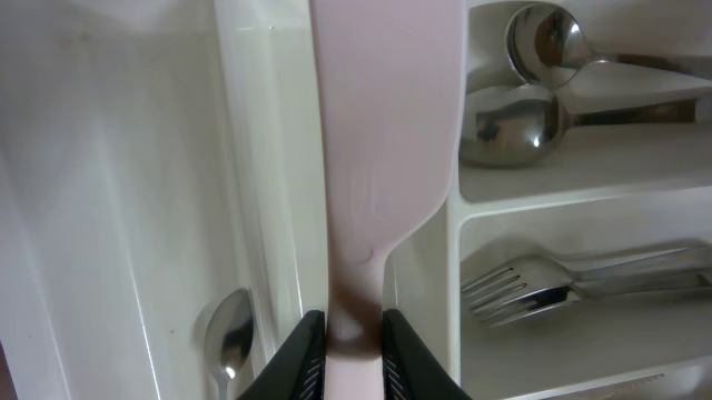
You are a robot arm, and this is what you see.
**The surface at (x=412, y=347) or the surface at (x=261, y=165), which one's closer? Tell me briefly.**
It's the surface at (x=412, y=347).

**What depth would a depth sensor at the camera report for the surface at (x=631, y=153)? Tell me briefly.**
Roughly 19.3 cm.

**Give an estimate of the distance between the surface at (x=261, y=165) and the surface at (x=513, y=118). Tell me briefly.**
Just about 13.1 cm.

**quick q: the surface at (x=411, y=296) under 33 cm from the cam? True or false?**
True

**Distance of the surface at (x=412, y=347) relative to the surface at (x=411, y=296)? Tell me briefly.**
roughly 10.7 cm

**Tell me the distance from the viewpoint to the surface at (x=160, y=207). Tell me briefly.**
Maybe 17.5 cm.

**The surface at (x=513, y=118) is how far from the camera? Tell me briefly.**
Somewhere near 18.7 cm.

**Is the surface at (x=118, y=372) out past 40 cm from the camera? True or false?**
False

